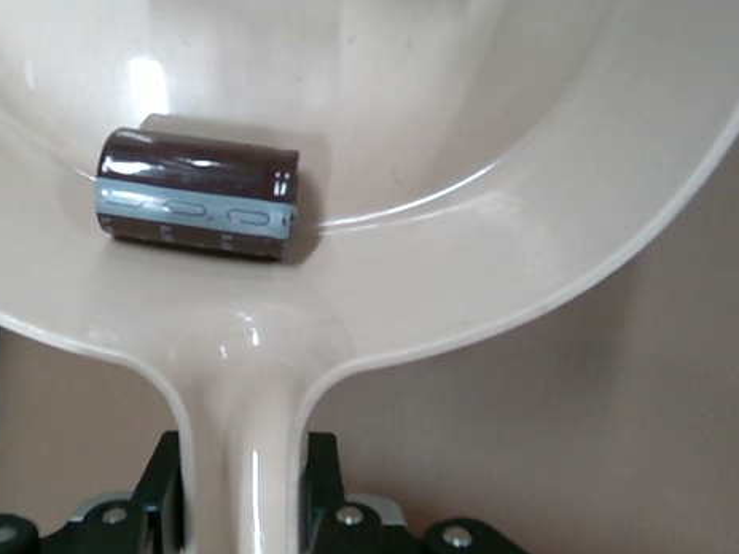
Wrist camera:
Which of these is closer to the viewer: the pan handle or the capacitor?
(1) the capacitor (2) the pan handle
(2)
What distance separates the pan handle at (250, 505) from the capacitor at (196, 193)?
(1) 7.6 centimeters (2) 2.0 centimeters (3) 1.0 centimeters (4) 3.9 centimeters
(1)
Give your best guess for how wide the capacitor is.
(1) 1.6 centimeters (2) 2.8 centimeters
(2)
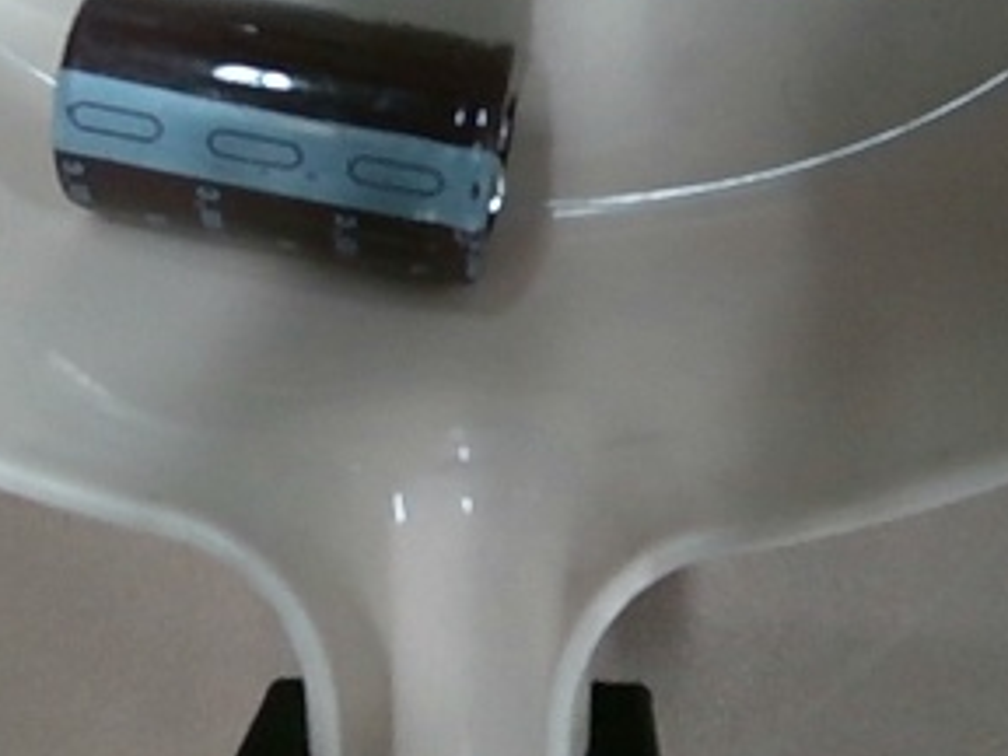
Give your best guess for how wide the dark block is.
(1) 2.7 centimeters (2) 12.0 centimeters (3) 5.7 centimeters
(1)
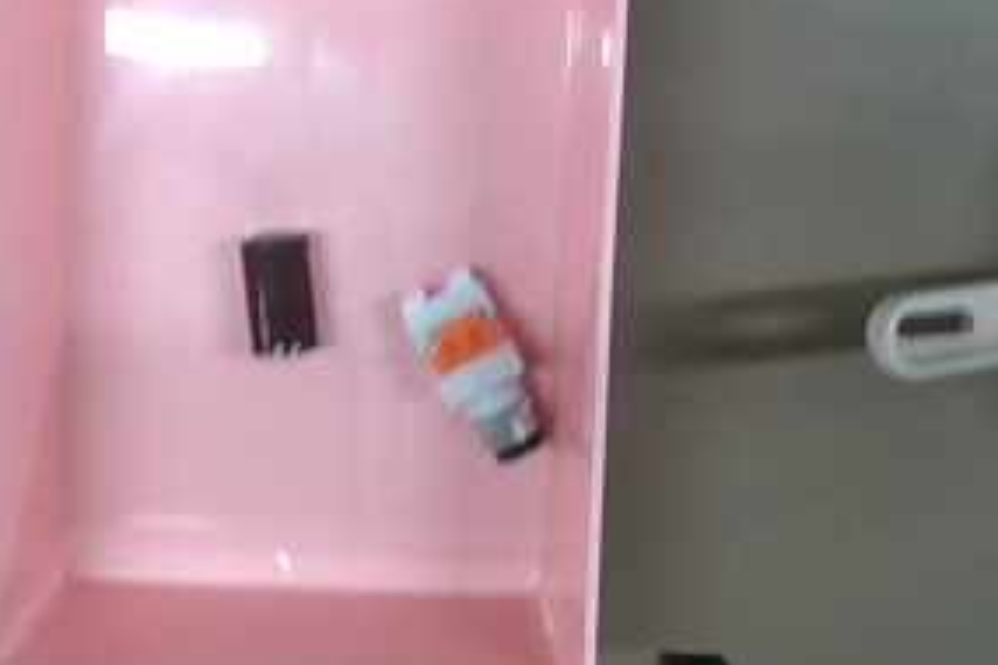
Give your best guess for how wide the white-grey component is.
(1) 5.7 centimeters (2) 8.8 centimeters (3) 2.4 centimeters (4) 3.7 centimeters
(4)
